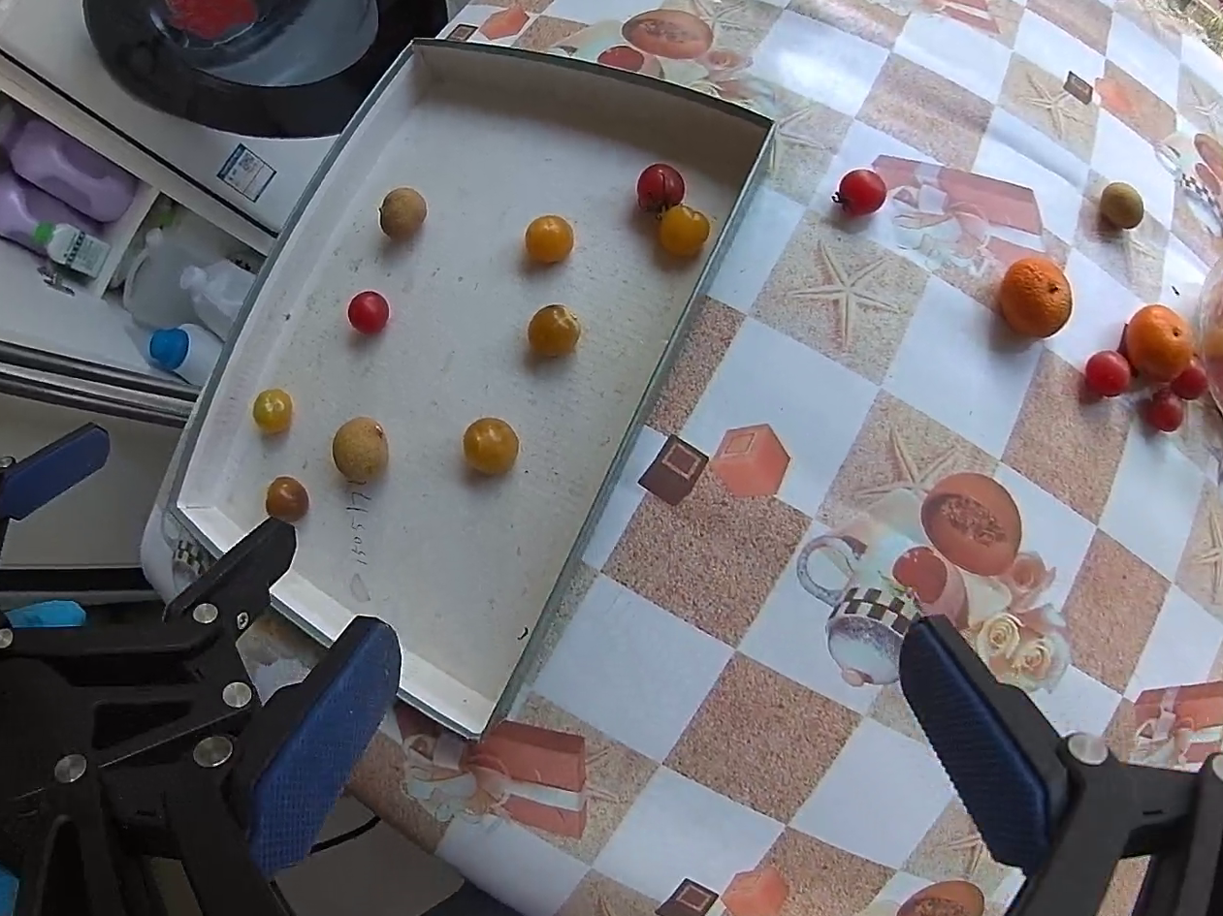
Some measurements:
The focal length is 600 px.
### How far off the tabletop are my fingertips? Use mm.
119 millimeters.

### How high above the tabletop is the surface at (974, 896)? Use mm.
0 millimeters.

